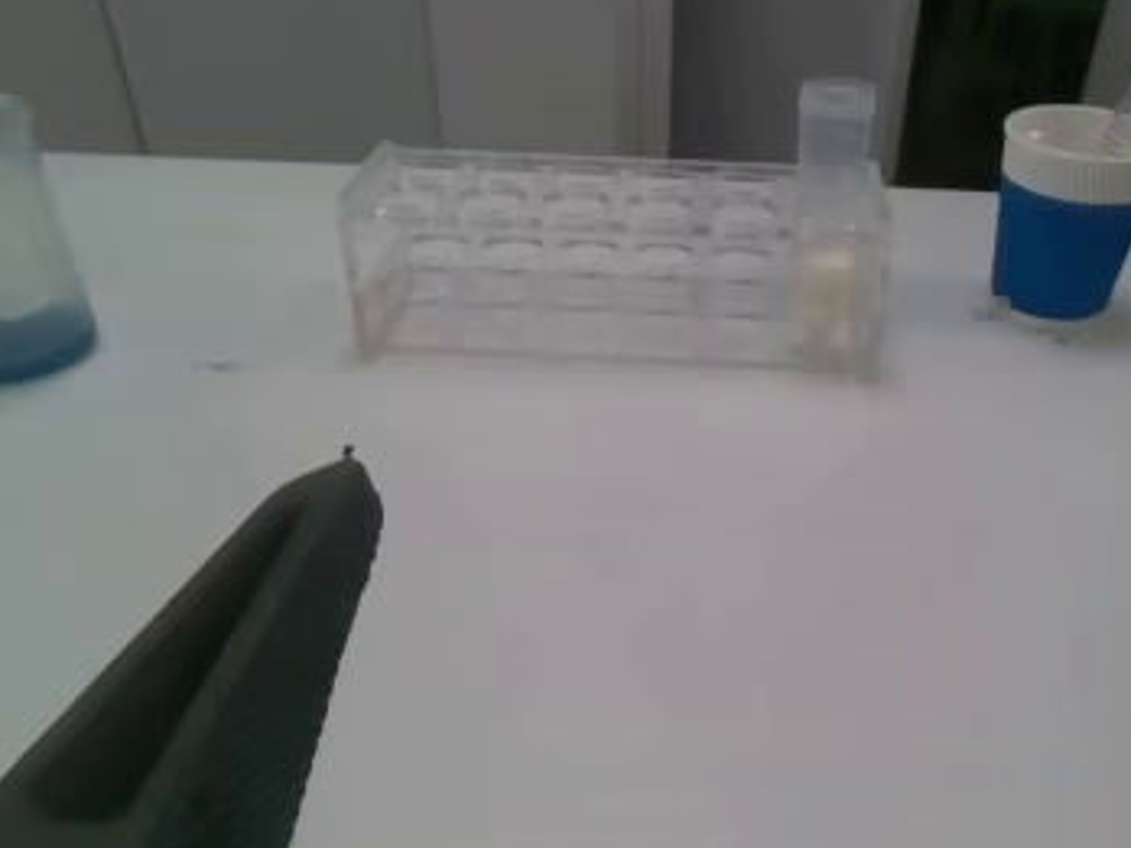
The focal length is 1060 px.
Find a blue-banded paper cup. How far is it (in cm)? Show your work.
Position in the image: (1077, 190)
Endpoints: (1073, 319), (1092, 108)
Size in the image = √((1092 − 1073)² + (319 − 108)²) = 212 px
Real size ≈ 10.1 cm
Distance from the camera = focal length × real size / size in the image = 1060 × 10.1 / 212 = 50.5 cm
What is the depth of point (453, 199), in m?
0.467
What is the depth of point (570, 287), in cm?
46.5
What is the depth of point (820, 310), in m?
0.467
